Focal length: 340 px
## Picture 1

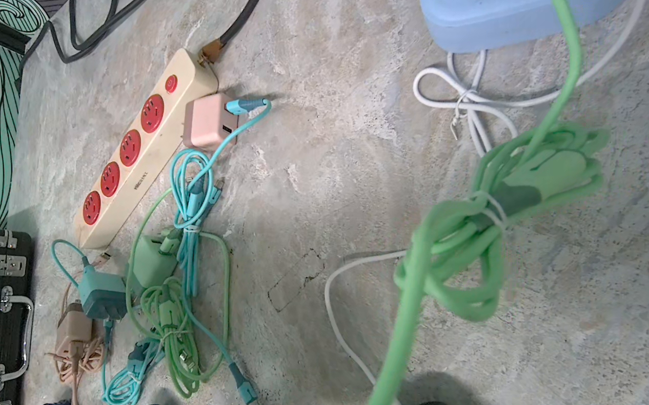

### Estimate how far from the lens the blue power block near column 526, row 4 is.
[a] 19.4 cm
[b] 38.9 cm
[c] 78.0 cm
a

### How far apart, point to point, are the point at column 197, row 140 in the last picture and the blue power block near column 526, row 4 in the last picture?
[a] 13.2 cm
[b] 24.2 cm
b

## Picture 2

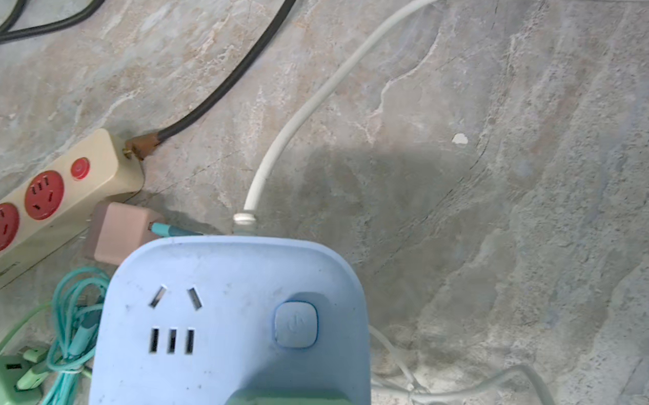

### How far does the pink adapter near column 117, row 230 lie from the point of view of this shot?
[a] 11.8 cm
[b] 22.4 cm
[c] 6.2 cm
b

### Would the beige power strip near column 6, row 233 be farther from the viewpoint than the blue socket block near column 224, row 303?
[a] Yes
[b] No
a

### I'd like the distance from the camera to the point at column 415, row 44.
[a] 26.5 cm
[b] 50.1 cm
a

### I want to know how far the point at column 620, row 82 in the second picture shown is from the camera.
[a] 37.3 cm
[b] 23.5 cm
b

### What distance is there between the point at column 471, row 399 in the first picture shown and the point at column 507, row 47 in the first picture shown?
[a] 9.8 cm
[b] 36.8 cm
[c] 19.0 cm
c

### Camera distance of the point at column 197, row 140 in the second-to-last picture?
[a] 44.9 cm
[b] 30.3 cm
b

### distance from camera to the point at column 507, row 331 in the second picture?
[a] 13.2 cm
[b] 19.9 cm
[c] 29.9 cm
b

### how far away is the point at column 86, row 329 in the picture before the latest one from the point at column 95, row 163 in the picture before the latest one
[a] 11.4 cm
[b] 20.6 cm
b

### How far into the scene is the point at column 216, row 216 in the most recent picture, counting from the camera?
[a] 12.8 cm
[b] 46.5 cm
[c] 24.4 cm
c

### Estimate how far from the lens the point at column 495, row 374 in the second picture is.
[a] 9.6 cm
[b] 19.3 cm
b

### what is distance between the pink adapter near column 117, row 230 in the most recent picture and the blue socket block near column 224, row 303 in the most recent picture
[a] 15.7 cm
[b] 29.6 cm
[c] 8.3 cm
a

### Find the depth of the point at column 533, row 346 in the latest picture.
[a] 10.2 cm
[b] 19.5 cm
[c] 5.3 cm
b

